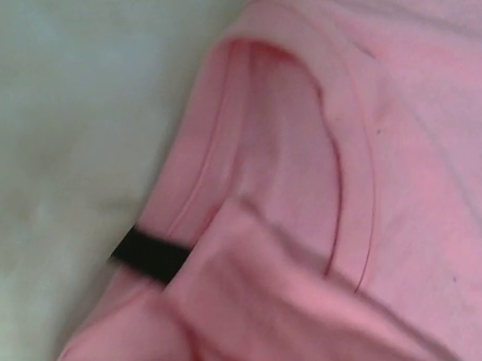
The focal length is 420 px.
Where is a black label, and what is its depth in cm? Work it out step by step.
Location: (148, 254)
Edge pixels: (120, 241), (180, 268)
Apparent size = √((180 − 120)² + (268 − 241)²) = 66 px
Real size ≈ 2.3 cm
Distance = focal length × real size / apparent size = 420 × 2.3 / 66 = 14.6 cm
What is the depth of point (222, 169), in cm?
15.2
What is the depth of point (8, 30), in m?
0.127
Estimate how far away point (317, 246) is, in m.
0.167
